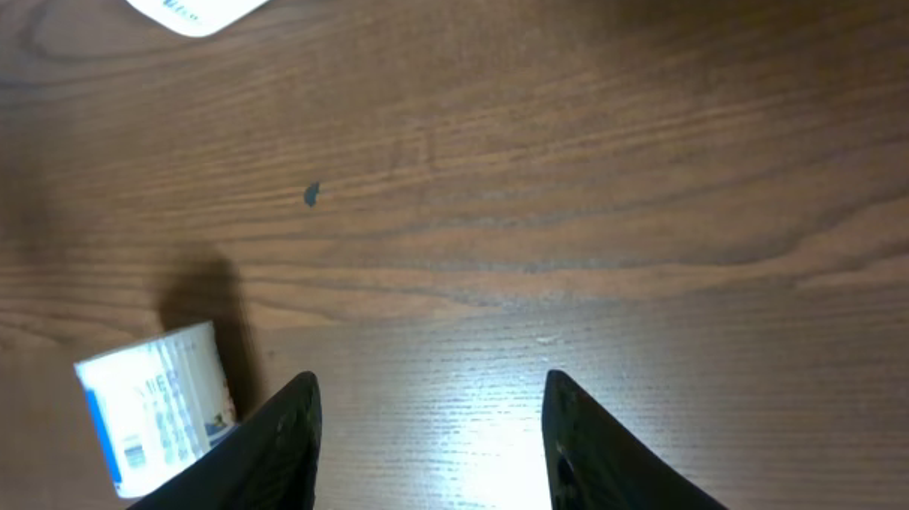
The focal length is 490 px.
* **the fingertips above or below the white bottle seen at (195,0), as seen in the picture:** below
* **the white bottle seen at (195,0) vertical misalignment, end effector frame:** up: 8.1 centimetres
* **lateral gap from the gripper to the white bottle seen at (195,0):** left: 14.0 centimetres
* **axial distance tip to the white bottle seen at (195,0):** 25.0 centimetres
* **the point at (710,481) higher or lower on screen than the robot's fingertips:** lower
